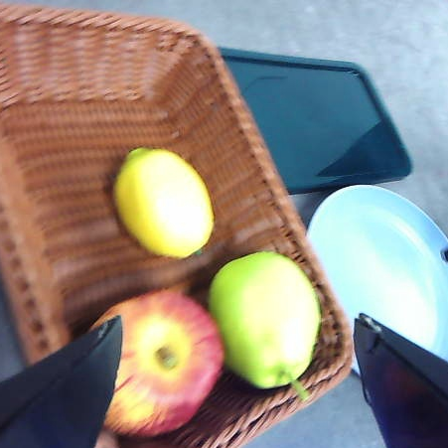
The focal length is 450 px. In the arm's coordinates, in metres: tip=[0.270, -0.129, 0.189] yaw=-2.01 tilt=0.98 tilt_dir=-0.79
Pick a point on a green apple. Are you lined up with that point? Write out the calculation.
Green apple: at (265, 317)
Spot straight below the gripper: (104, 421)
Gap right in the image ≈ 0.068 m
Gap up in the image ≈ 0.051 m
Image right, in the arm's axes = (cos(yaw), sin(yaw)) = (cos(-2.01), sin(-2.01)) = (-0.425, -0.905)
Image up, in the arm's axes = (-sin(yaw), cos(yaw)) = (0.905, -0.425)
Move = gap right × image right + gap up × image up = 0.068 × (-0.425, -0.905) + 0.051 × (0.905, -0.425) = (0.017, -0.083) m
Goal = tip + move = (0.270, -0.129) + (0.017, -0.083) = (0.287, -0.212) m
Length of the move = √(0.017² + (-0.083)²) = 0.085 m
Lined up (within 0.02 m)? 0.085 ≥ 0.02, so no
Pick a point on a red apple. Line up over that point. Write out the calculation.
Red apple: at (162, 359)
Spot straight below the gripper: (104, 421)
Gap right in the image ≈ 0.010 m
Gap up in the image ≈ 0.020 m
Image right, in the arm's axes = (cos(yaw), sin(yaw)) = (cos(-2.01), sin(-2.01)) = (-0.425, -0.905)
Image up, in the arm's axes = (-sin(yaw), cos(yaw)) = (0.905, -0.425)
Move = gap right × image right + gap up × image up = 0.010 × (-0.425, -0.905) + 0.020 × (0.905, -0.425) = (0.014, -0.018) m
Goal = tip + move = (0.270, -0.129) + (0.014, -0.018) = (0.284, -0.147) m
Length of the move = √(0.014² + (-0.018)²) = 0.023 m
Lined up before moving (within 0.02 m)? 0.023 ≥ 0.02, so no
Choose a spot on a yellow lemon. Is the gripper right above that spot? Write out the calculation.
Yellow lemon: at (162, 202)
Spot straight below the gripper: (104, 421)
Gap right in the image ≈ 0.004 m
Gap up in the image ≈ 0.120 m
Image right, in the arm's axes = (cos(yaw), sin(yaw)) = (cos(-2.01), sin(-2.01)) = (-0.425, -0.905)
Image up, in the arm's axes = (-sin(yaw), cos(yaw)) = (0.905, -0.425)
Move = gap right × image right + gap up × image up = 0.004 × (-0.425, -0.905) + 0.120 × (0.905, -0.425) = (0.107, -0.055) m
Goal = tip + move = (0.270, -0.129) + (0.107, -0.055) = (0.377, -0.184) m
Length of the move = √(0.107² + (-0.055)²) = 0.120 m
Lined up (within 0.02 m)? 0.120 ≥ 0.02, so no
